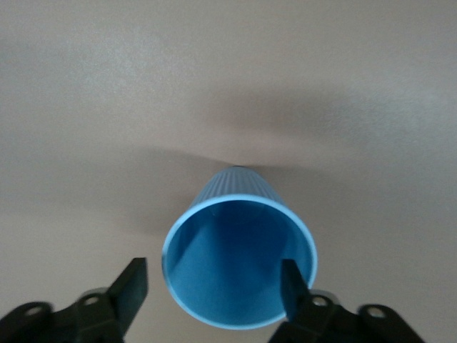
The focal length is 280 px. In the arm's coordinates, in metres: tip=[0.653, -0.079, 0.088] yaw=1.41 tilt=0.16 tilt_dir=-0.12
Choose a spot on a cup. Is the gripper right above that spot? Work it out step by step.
Cup: pixel (239, 261)
Going straight down, the gripper lands at: (216, 245)
Offset right in the picture ≈ 0.017 m
Offset up in the picture ≈ -0.009 m
Picture right, in the arm's axes = (cos(yaw), sin(yaw)) = (cos(1.41), sin(1.41)) = (0.160, 0.987)
Picture up, in the arm's axes = (-sin(yaw), cos(yaw)) = (-0.987, 0.160)
Move = offset right × picture right + offset up × picture up = 0.017 × (0.160, 0.987) + (-0.009) × (-0.987, 0.160) = (0.012, 0.015) m
Goal = tip + move = (0.653, -0.079) + (0.012, 0.015) = (0.665, -0.064) m
Length of the move = √(0.012² + 0.015²) = 0.019 m
Lined up (within 0.02 m)? 0.019 < 0.02, so yes
